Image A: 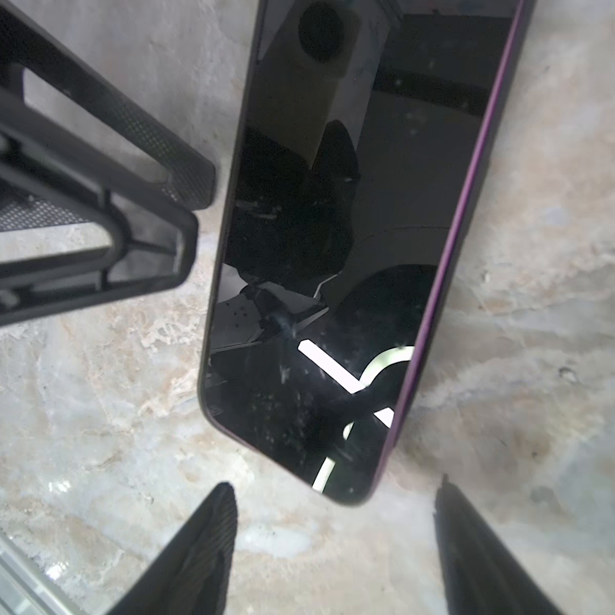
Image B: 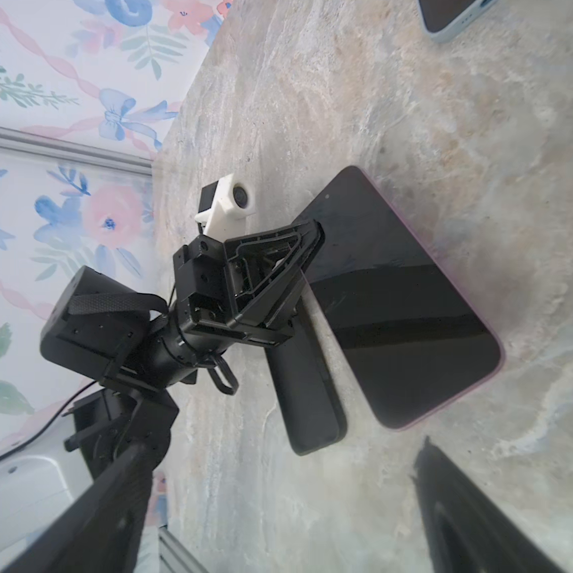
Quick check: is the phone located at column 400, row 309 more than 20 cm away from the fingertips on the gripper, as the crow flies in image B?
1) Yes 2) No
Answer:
2
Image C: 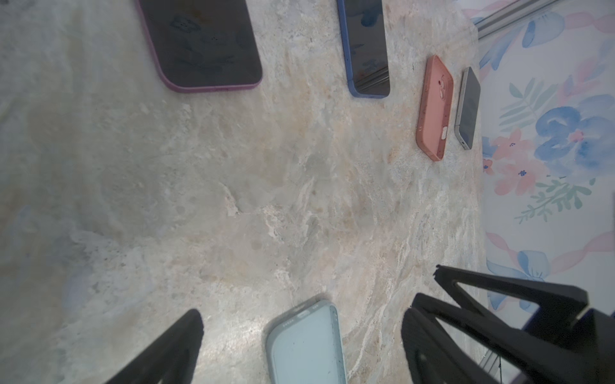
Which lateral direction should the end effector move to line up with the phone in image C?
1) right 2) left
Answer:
2
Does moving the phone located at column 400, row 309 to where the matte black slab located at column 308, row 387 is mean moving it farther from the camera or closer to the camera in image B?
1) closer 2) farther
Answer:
2
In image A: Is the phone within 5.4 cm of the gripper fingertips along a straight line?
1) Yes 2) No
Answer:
2
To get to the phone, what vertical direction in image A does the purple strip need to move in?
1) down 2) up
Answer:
2
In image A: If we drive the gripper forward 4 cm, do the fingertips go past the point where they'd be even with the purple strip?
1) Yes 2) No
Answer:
1
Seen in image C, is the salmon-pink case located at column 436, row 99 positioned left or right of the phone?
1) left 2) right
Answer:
2
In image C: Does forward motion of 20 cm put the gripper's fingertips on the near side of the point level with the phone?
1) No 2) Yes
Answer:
1
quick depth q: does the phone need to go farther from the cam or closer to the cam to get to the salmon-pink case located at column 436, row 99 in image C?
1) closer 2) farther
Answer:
2
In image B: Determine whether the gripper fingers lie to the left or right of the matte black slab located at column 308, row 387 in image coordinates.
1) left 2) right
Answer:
1
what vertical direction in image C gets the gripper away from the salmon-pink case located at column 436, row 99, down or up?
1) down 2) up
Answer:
1
